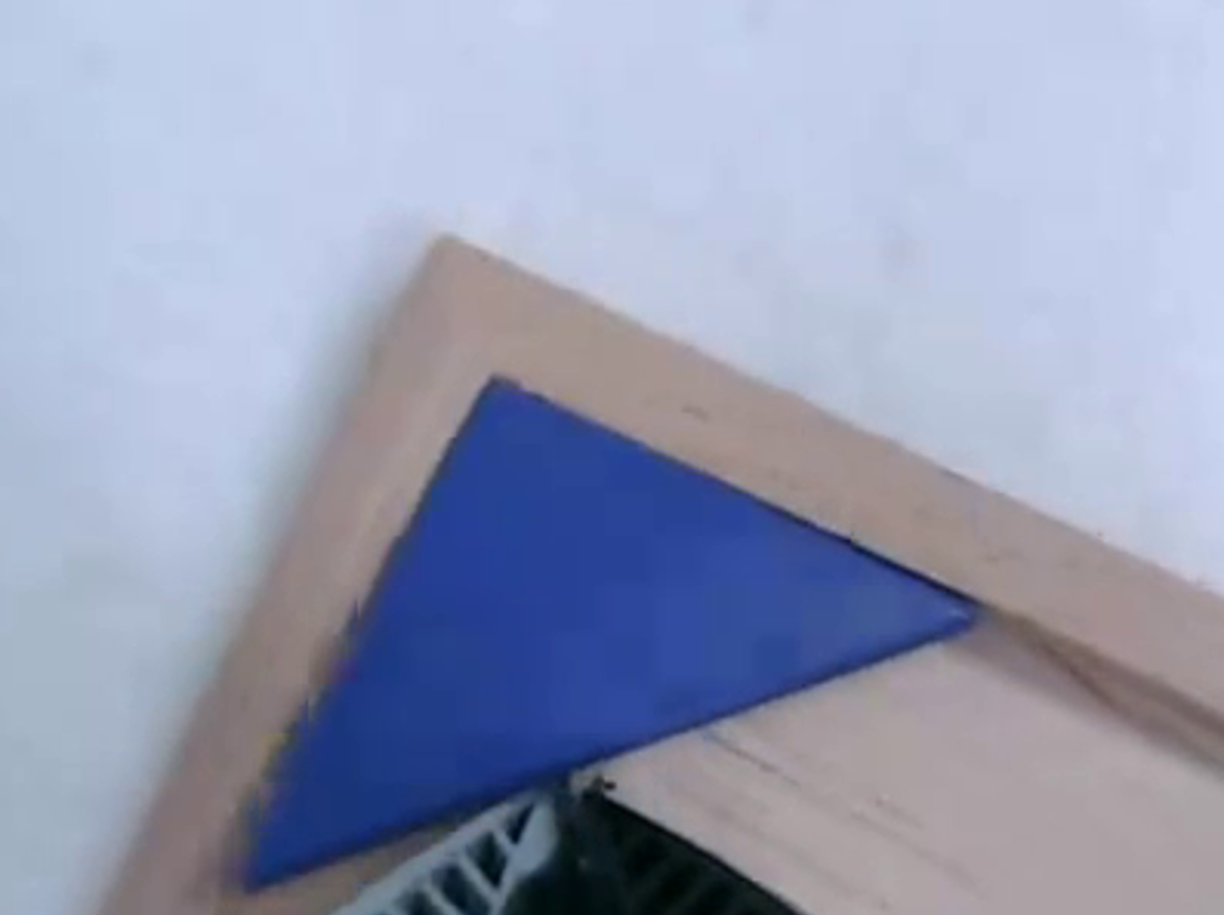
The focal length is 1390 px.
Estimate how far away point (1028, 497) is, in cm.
13.0
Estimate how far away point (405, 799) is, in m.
0.122
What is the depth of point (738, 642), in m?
0.125
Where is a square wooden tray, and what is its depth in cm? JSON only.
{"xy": [1210, 660], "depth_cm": 13.1}
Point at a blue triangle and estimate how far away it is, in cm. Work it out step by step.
Pixel: (565, 620)
Endpoints: (480, 395), (614, 756)
Size in the image = sqrt((614 - 480)^2 + (756 - 395)^2) = 385 px
Physical size ≈ 3.5 cm
Distance = focal length * physical size / size in the image = 1390 * 3.5 / 385 = 12.6 cm
